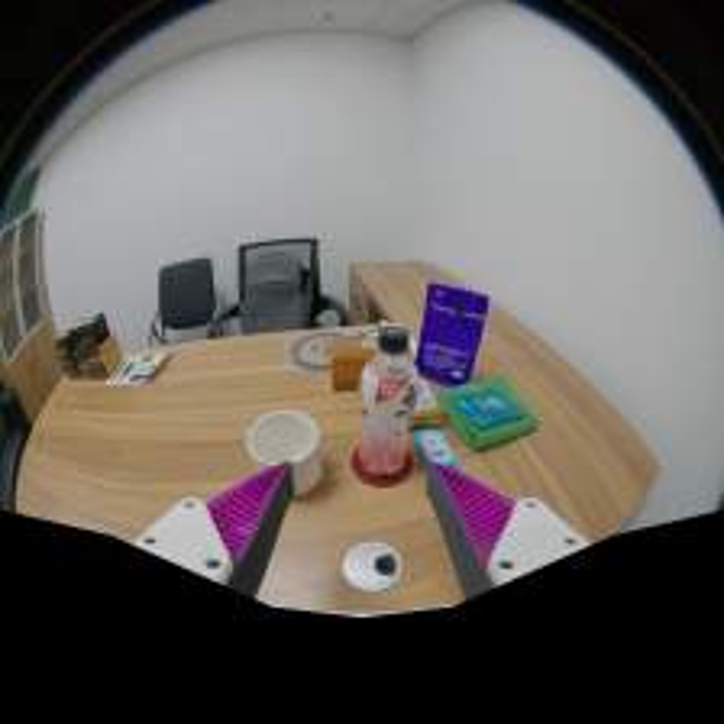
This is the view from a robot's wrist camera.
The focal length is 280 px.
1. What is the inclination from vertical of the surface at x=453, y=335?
About 11 deg
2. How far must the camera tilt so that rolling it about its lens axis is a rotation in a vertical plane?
About 33 deg
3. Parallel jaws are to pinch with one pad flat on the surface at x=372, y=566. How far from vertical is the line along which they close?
About 1 deg
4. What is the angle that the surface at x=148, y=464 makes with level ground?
About 0 deg
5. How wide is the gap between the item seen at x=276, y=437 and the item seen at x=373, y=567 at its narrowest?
About 3.6 in
